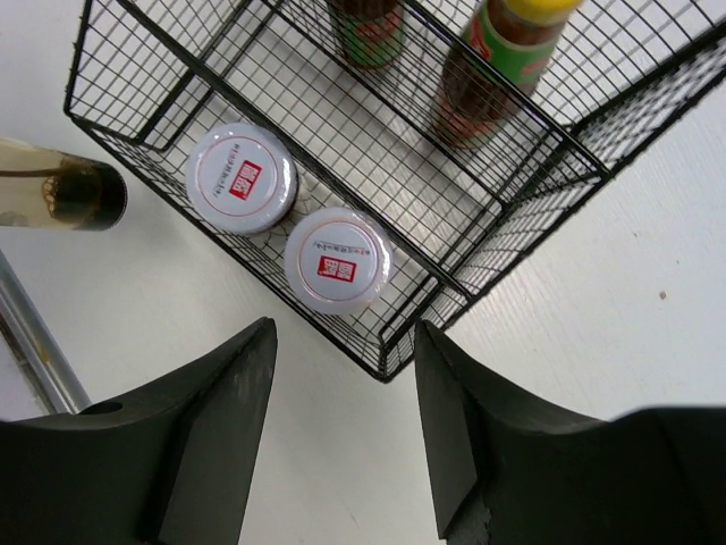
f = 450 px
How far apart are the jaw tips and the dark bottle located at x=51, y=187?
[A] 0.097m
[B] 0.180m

[B]

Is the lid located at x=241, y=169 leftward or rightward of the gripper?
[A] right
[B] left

[B]

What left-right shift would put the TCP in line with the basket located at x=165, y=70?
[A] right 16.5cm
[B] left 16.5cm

[B]

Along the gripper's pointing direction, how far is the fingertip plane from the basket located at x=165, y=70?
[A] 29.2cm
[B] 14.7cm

[A]

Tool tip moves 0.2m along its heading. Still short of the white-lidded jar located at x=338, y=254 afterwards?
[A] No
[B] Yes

[A]

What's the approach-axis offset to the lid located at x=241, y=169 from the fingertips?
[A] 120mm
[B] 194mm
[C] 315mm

[A]

